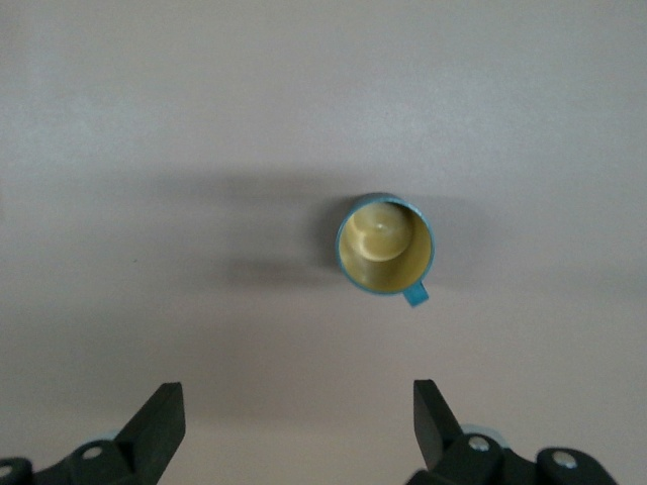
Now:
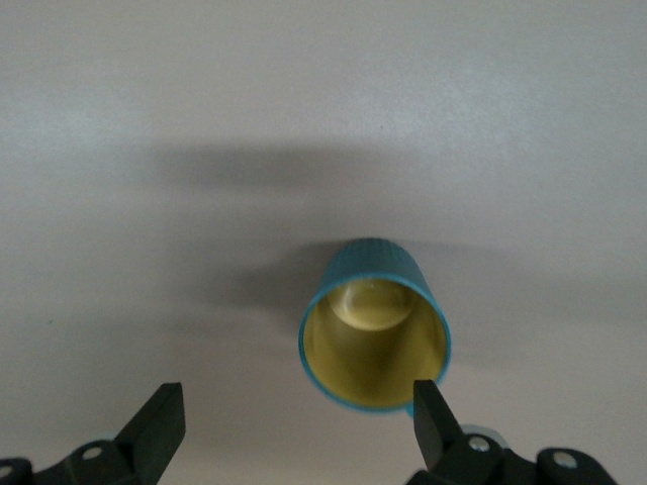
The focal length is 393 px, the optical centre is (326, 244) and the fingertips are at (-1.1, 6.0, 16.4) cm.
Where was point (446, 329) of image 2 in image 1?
[432, 244]
